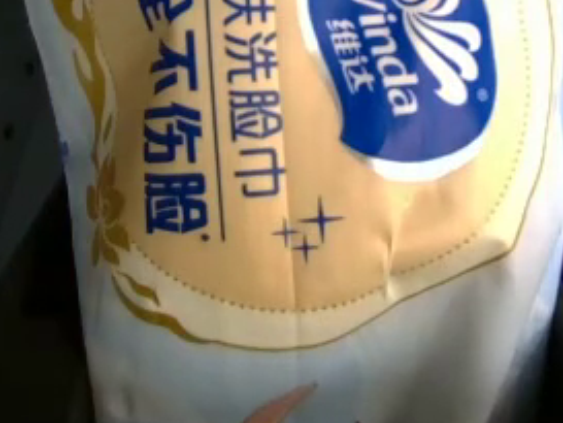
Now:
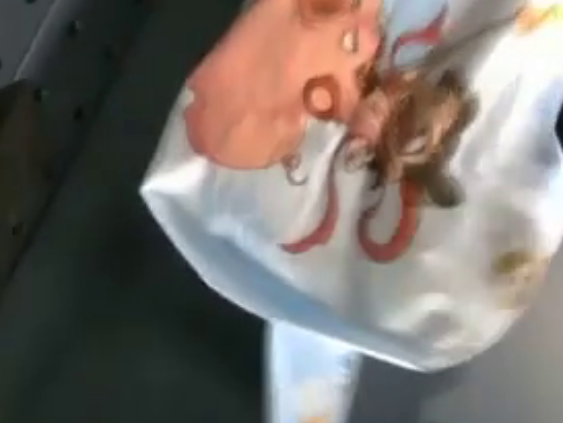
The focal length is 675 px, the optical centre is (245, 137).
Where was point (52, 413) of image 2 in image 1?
out of view
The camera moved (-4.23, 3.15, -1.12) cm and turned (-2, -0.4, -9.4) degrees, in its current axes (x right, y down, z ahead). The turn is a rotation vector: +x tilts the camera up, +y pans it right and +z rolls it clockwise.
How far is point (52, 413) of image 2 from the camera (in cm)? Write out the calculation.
In image 1: out of view, so can't triangulate
Depth ≈ 24.2 cm
